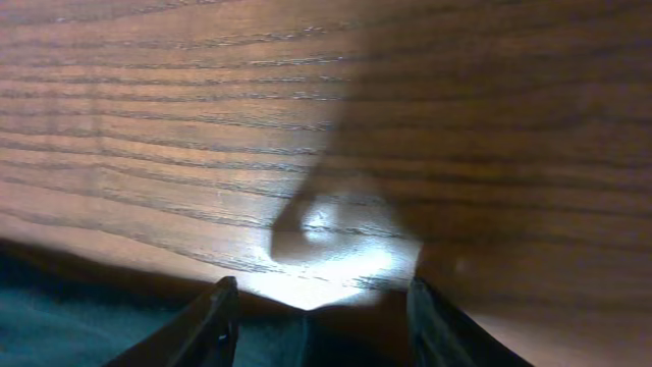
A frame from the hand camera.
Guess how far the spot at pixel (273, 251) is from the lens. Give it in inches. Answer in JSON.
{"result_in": 4.3}

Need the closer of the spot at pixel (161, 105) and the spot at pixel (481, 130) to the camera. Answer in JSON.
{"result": "spot at pixel (481, 130)"}

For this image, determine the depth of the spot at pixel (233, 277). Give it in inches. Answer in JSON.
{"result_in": 4.6}

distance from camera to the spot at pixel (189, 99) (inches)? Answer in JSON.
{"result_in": 4.1}

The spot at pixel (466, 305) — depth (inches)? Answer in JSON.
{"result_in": 3.7}

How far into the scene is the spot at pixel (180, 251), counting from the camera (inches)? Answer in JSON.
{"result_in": 4.8}

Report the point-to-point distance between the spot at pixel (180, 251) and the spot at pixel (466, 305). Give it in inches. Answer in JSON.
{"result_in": 3.8}

